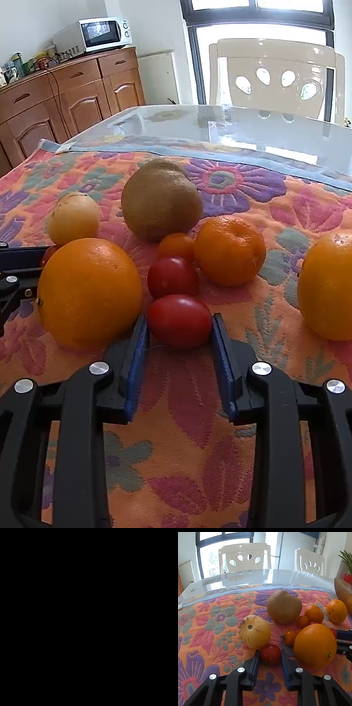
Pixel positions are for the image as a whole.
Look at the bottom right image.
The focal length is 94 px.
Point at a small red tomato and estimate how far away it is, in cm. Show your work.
Location: (270, 653)
Opposite edges: (260, 654), (281, 654)
Size in pixels = 281 - 260 = 21 px
Physical size ≈ 2.6 cm
Depth = focal length × physical size / size in pixels = 94 × 2.6 / 21 = 11.6 cm
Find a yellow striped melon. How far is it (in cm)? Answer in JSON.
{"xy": [255, 631], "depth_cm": 10.8}
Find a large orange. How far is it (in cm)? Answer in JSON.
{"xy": [315, 645], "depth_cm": 9.1}
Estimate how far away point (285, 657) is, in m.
0.101
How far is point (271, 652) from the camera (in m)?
0.109
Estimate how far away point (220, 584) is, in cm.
28.9
